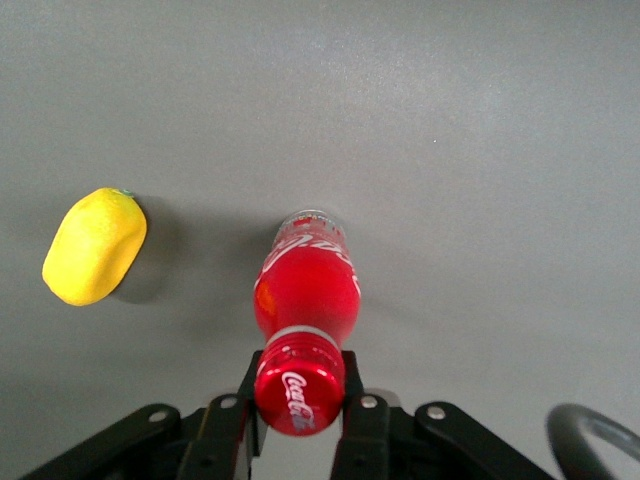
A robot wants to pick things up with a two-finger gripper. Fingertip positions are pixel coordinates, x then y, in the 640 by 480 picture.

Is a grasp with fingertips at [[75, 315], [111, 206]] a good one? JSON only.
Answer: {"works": false, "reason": "finger_hits_object"}

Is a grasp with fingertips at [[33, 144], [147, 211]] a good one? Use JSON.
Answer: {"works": false, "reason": "slips"}

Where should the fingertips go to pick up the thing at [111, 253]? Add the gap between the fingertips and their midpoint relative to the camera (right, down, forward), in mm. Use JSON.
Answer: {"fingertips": [[58, 220], [143, 261]], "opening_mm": 60, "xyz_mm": [-150, 0, 257]}

